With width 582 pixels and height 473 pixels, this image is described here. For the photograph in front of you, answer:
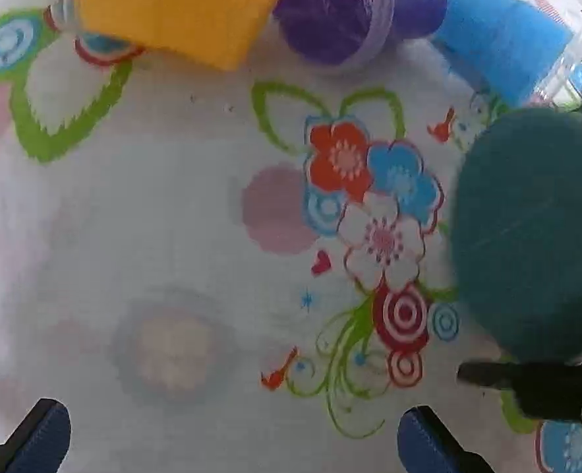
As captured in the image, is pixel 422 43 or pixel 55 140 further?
pixel 422 43

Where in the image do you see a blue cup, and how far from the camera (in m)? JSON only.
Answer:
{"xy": [507, 35], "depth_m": 0.178}

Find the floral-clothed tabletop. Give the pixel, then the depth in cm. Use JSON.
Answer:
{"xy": [95, 223], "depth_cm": 14.2}

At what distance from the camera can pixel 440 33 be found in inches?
8.30

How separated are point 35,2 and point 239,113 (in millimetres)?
143

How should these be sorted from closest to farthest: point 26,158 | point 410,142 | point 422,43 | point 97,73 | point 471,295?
point 471,295
point 26,158
point 97,73
point 410,142
point 422,43

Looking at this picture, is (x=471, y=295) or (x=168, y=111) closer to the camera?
(x=471, y=295)

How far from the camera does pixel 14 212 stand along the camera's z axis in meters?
0.135

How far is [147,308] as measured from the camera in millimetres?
138

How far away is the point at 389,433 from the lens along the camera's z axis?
0.147m

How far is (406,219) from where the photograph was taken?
17.7 cm

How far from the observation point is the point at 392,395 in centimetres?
15.2

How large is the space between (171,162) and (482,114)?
0.585 ft

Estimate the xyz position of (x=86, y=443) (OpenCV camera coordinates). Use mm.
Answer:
(-72, 73, 117)

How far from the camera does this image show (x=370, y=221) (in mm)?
172

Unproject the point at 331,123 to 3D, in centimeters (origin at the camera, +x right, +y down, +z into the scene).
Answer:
(1.9, -5.2, 18.2)

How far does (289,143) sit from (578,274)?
0.417 feet

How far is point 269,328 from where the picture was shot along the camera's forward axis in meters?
0.147

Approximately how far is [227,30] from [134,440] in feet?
0.513
